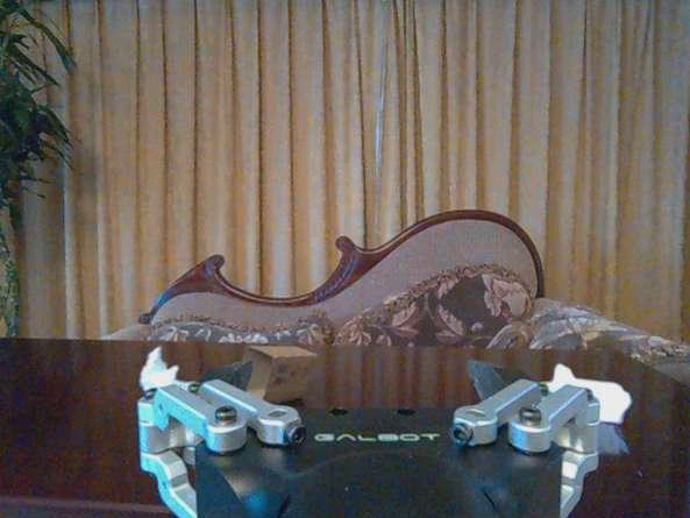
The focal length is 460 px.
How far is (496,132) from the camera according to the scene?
2367 millimetres

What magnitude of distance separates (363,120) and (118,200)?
1419 millimetres

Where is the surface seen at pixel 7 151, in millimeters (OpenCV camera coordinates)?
(-1395, -444, 1852)

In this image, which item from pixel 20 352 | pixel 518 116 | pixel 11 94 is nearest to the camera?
pixel 20 352

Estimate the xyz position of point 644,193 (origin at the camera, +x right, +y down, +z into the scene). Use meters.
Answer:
(1.530, -0.334, 2.326)

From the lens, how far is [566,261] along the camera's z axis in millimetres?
2384

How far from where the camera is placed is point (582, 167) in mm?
2349

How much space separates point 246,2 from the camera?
2394mm

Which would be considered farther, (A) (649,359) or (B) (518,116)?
(B) (518,116)

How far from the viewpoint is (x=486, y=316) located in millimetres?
1564

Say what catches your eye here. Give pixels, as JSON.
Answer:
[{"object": "scrap", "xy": [589, 391]}]

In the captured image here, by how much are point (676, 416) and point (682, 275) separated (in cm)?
230.2

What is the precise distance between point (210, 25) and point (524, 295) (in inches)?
82.38

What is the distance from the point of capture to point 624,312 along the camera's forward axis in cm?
233.4

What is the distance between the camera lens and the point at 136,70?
245.1cm

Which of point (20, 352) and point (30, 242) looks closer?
point (20, 352)

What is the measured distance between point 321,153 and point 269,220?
1.489 feet

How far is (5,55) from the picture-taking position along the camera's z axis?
191.6 centimetres
